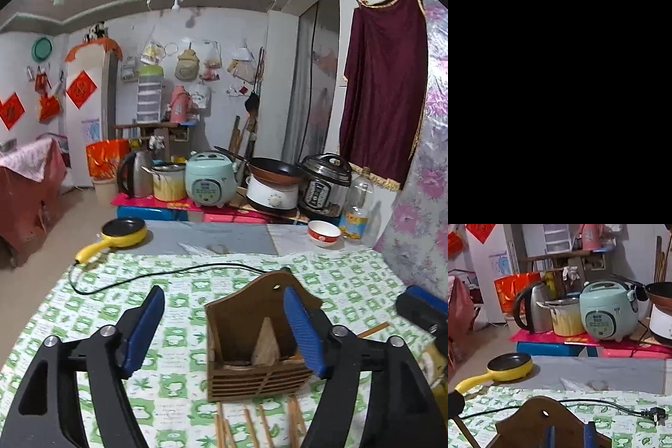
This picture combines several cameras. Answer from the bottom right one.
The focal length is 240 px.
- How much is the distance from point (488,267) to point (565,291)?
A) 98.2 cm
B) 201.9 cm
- A
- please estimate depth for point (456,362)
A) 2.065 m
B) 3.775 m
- A
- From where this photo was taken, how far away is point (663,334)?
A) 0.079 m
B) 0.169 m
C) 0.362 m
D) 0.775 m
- D
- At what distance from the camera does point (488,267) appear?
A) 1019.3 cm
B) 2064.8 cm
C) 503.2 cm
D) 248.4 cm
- D
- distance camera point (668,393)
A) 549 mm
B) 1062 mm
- A
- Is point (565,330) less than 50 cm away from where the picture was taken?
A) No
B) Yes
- A
